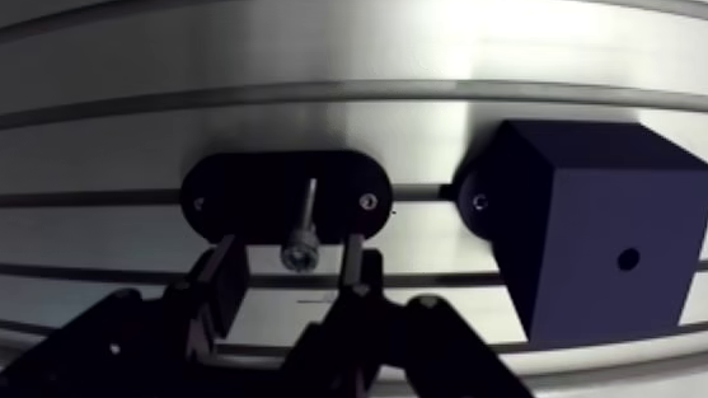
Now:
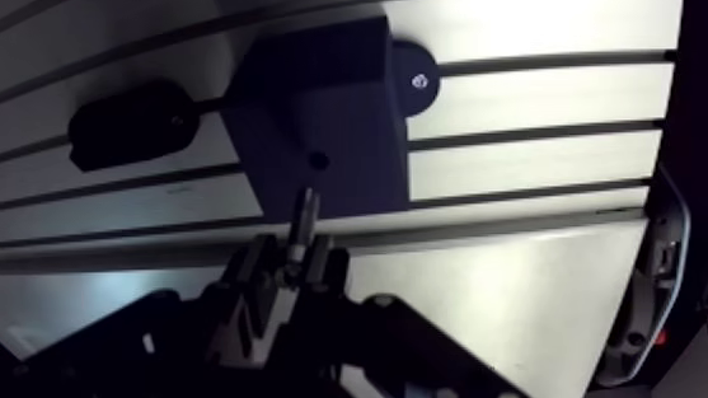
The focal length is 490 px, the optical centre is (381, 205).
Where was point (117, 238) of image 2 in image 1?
hidden
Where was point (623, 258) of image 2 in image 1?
out of view
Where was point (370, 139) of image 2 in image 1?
[680, 236]
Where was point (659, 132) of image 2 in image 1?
out of view
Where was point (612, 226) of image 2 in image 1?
out of view
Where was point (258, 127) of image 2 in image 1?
[583, 205]
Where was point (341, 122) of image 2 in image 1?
[665, 212]
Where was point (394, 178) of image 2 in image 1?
[680, 285]
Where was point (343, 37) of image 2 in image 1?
[618, 133]
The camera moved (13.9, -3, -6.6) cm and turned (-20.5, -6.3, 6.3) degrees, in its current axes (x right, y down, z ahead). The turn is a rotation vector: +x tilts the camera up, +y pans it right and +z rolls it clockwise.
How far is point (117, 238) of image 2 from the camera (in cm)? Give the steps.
Match in image 1: hidden, so can't triangulate
Depth by eye: about 37.5 cm
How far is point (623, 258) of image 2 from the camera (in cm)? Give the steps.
Match in image 1: out of view, so can't triangulate
Depth by eye: about 34.8 cm
